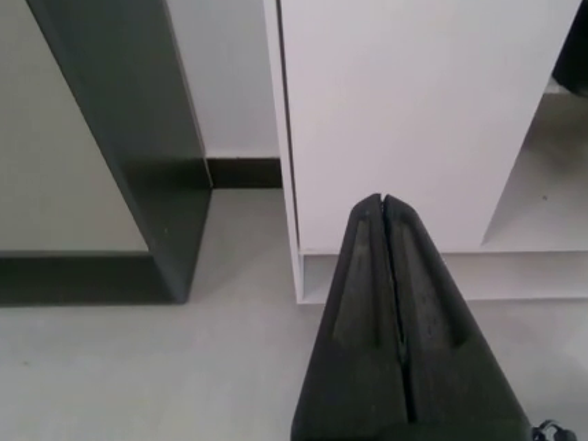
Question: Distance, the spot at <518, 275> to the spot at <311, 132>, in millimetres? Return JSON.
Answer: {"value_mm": 307}

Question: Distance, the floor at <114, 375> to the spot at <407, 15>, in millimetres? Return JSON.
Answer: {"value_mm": 405}

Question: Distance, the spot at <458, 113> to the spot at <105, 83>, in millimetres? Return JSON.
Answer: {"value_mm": 241}

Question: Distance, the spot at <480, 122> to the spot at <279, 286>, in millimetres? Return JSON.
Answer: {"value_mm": 284}

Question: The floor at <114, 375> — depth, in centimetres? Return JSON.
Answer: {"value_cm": 44.7}

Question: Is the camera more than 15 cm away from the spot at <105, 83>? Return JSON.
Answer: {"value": true}

